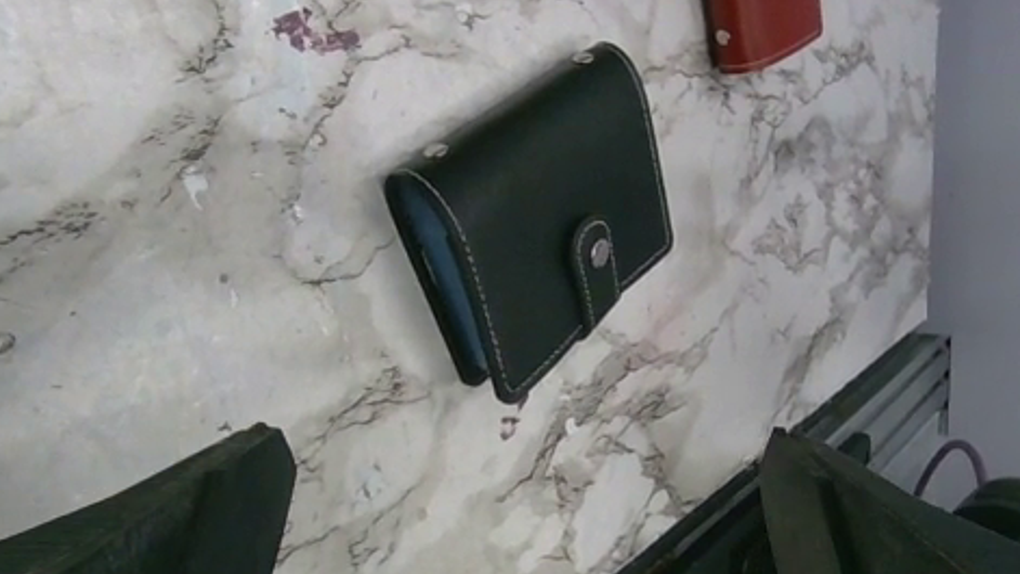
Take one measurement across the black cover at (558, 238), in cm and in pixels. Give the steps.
True size ≈ 7.6 cm
Opposite edges: (480, 117), (606, 312)
Apparent size = √((606 − 480)² + (312 − 117)²) = 232 px
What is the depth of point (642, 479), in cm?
36.1
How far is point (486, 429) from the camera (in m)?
0.278
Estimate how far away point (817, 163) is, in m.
0.480
